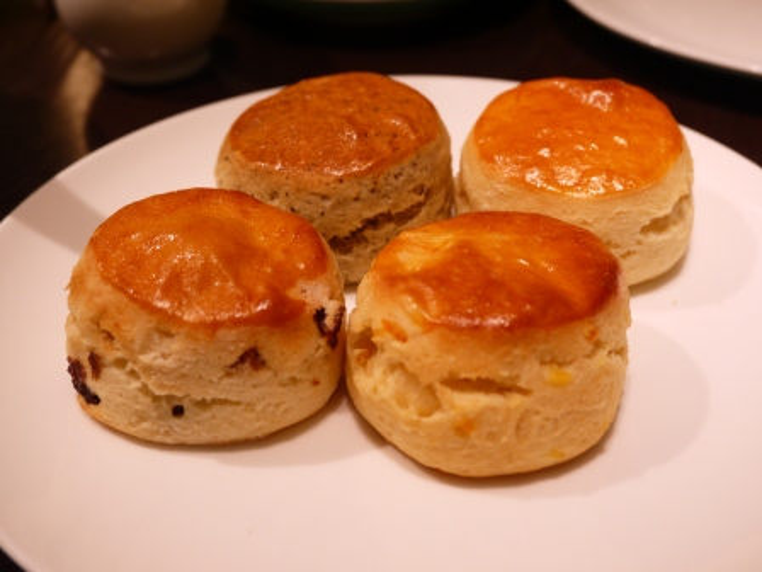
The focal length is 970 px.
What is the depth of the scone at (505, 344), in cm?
21.6
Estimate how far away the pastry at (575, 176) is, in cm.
26.2
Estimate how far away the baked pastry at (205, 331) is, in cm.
22.4
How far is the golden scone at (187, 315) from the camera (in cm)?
22.4
